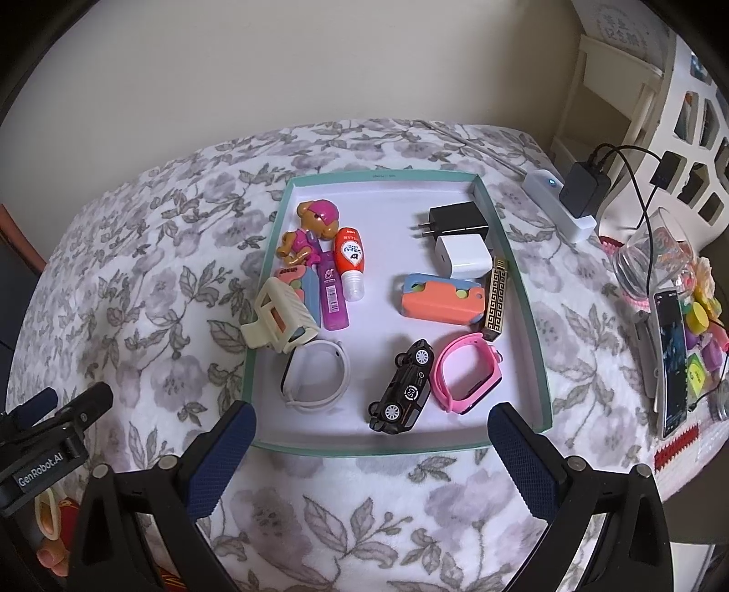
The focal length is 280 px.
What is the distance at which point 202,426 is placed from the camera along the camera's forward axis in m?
0.204

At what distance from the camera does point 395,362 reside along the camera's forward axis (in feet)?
0.709

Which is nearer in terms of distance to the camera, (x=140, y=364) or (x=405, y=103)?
(x=140, y=364)

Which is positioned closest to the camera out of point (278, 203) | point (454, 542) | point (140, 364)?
point (454, 542)

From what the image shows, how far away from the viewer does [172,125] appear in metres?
0.386

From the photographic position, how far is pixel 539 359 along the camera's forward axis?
19.0 cm

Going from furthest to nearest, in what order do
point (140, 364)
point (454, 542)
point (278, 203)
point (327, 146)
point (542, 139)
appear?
point (542, 139) > point (327, 146) > point (278, 203) > point (140, 364) > point (454, 542)

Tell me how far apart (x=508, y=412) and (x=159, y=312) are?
0.346 metres

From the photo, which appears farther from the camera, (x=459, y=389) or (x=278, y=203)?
(x=278, y=203)

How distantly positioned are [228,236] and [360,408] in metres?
0.258

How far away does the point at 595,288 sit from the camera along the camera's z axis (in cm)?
24.6

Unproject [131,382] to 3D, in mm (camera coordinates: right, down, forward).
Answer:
(-265, 68, 223)

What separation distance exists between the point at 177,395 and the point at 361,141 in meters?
0.429

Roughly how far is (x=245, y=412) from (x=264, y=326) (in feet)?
0.396

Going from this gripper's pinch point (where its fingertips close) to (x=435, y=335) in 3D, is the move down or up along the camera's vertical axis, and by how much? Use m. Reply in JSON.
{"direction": "up", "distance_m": 0.024}

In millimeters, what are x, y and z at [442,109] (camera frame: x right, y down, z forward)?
(138, -403, 408)

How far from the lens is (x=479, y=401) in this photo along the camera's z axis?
18.8 centimetres

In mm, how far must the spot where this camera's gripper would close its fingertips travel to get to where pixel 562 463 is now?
89

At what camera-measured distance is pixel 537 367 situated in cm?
19.1

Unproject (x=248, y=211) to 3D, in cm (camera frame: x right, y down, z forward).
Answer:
(-15.6, -14.2, 32.0)

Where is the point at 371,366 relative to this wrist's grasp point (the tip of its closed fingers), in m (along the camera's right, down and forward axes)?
(0.000, 0.000, 0.092)

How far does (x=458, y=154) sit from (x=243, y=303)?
0.361 meters

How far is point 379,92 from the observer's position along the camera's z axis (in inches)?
15.20

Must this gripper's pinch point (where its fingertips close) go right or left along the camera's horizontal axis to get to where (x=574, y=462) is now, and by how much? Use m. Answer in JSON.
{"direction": "right", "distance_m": 0.061}

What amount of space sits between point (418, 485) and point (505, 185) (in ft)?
1.224

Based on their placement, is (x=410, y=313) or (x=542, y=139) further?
(x=542, y=139)

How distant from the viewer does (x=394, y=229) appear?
0.937ft
